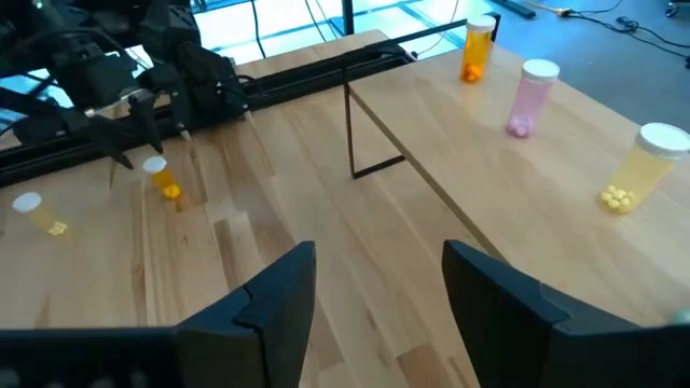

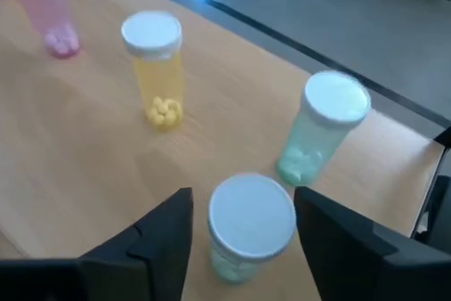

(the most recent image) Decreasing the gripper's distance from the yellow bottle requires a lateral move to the left.
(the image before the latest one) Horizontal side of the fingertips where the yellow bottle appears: right
